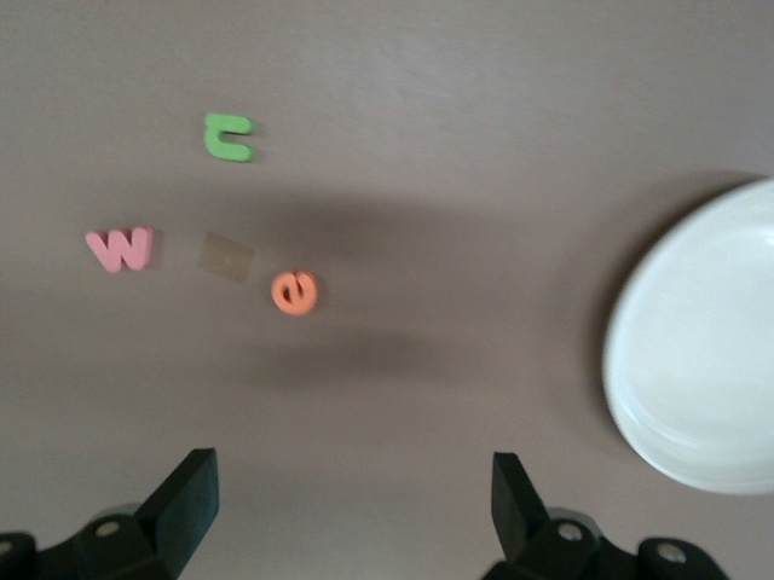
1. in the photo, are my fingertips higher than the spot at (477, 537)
Yes.
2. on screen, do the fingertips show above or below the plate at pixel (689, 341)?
Below.
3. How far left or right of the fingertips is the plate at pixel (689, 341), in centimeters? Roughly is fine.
20 centimeters to the right.
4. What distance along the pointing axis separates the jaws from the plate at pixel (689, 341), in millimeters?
123 millimeters.
